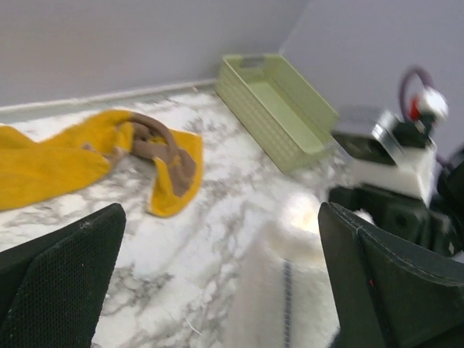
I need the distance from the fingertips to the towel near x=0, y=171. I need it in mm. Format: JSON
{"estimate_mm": 401}
